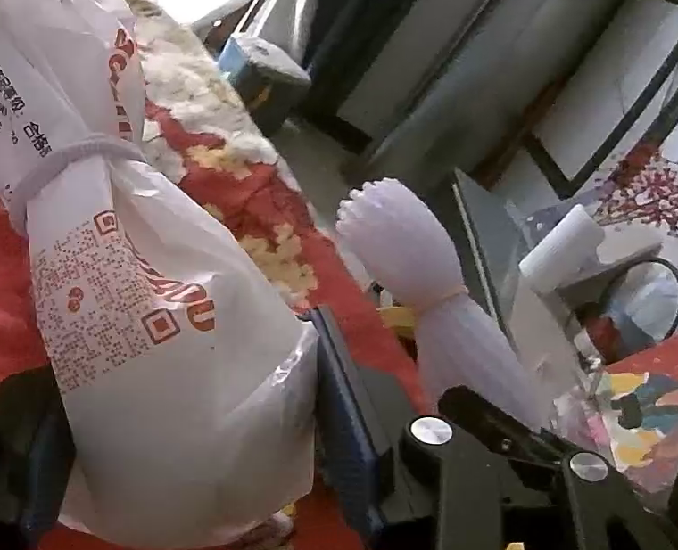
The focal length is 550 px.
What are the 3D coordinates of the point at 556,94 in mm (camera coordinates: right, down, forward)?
(840, -622, 1862)

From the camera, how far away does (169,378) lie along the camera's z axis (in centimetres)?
8.8

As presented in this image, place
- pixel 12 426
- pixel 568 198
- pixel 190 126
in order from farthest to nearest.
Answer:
pixel 568 198 → pixel 190 126 → pixel 12 426

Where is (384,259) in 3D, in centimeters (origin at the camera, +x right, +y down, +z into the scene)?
(2.2, -0.7, 26.3)

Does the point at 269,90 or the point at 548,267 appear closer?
the point at 548,267

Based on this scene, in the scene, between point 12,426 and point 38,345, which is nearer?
point 12,426

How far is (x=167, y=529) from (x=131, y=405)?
0.026 metres

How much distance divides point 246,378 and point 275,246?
0.252 meters

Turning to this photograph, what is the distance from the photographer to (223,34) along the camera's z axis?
7.037 ft

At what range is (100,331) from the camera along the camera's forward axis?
8.8 centimetres

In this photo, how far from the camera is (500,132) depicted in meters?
1.896

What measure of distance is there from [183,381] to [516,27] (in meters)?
1.858

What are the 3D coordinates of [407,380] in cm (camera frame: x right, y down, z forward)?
(4.5, 6.6, 34.4)

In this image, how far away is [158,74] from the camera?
1.265 ft

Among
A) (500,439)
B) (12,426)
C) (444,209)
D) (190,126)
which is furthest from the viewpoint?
(444,209)

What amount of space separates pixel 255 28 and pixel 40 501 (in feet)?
7.063

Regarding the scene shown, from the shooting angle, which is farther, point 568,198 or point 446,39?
point 446,39

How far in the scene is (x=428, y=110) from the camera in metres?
1.865

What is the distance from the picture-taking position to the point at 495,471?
0.257ft

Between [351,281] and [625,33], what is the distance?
70.68 inches

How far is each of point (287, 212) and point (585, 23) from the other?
180.6 cm

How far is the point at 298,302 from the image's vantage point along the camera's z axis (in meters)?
0.326

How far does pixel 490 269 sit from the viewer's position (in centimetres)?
107.3
